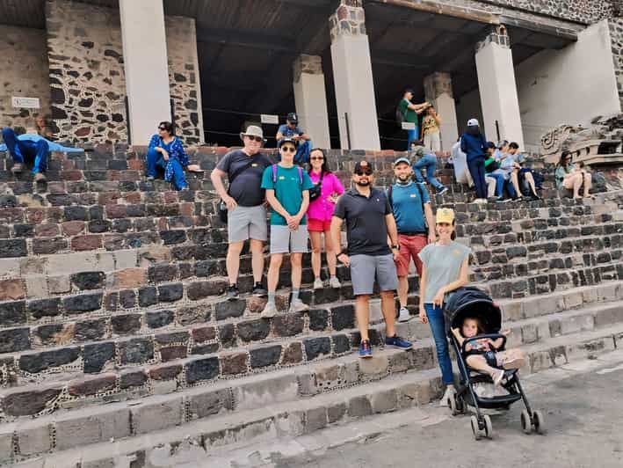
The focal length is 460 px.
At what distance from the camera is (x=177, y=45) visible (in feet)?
35.0

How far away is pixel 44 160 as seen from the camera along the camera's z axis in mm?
5918

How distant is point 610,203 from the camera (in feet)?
24.9

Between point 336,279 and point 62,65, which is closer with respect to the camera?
point 336,279

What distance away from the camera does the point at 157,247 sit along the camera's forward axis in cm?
458

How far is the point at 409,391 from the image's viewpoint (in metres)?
3.51

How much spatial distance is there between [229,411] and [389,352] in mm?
1368

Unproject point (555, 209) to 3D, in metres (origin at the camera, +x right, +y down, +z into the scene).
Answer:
(3.84, -0.38, 7.28)

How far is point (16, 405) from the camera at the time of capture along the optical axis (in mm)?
2969

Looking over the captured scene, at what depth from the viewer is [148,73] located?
28.2 feet

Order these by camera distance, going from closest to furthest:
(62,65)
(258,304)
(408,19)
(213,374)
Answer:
1. (213,374)
2. (258,304)
3. (62,65)
4. (408,19)

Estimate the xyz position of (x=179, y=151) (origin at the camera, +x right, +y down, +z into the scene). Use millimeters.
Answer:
(-1847, -1151, 6488)

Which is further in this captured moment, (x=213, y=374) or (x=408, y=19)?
(x=408, y=19)

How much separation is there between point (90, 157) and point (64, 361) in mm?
4050

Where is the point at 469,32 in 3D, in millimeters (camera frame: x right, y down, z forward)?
(4299, -5458, 12586)

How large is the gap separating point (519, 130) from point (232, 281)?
1086 cm

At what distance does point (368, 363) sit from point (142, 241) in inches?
103

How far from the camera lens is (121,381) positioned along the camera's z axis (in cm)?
323

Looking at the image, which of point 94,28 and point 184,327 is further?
point 94,28

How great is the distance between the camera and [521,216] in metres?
7.03

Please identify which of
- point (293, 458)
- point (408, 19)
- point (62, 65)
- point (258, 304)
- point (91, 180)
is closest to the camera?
point (293, 458)

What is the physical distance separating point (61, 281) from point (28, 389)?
109 centimetres

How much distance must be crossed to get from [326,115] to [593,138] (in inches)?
265
